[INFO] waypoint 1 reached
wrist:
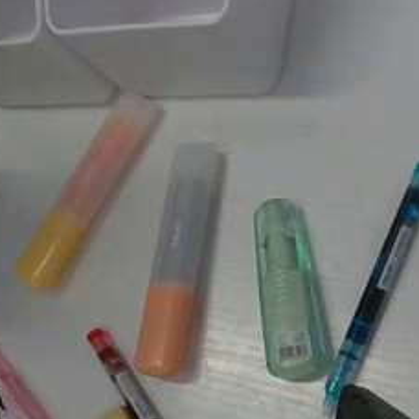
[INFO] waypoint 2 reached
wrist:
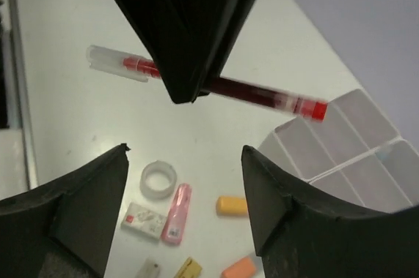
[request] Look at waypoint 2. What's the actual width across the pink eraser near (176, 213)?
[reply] The estimated width of the pink eraser near (176, 213) is 25 mm.
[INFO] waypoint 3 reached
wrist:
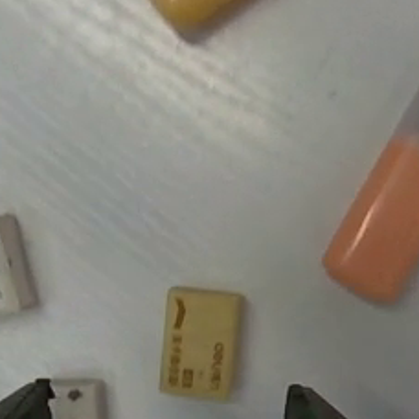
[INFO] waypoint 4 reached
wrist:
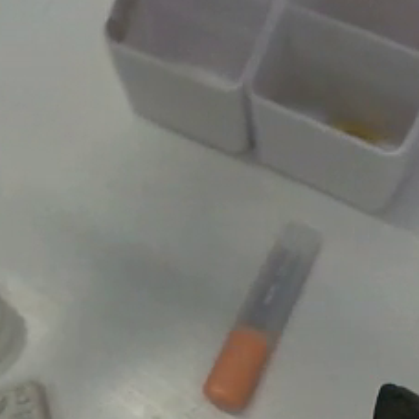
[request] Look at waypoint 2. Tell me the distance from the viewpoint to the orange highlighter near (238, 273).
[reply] The orange highlighter near (238, 273) has a depth from the camera of 366 mm.
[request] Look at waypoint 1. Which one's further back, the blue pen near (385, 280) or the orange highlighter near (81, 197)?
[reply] Comparing how far the blue pen near (385, 280) and the orange highlighter near (81, 197) are from the camera, the farther is the orange highlighter.
